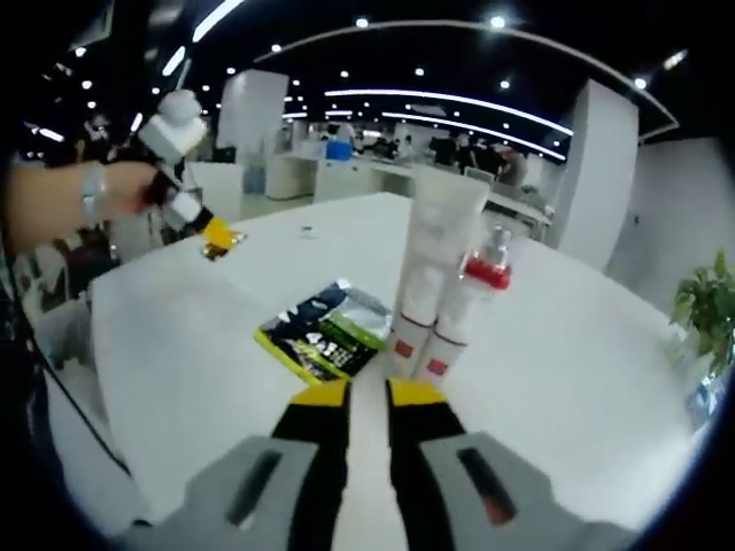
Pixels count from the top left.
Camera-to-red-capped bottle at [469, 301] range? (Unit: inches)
5.9 inches
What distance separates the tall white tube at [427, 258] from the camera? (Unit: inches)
7.1 inches
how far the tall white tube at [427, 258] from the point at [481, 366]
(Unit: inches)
6.3 inches
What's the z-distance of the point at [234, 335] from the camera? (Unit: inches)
9.1 inches
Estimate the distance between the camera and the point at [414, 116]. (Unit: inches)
164.2 inches
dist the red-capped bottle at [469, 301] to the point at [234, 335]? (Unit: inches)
9.3 inches
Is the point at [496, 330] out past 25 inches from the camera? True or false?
False
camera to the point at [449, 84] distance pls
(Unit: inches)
124.3 inches
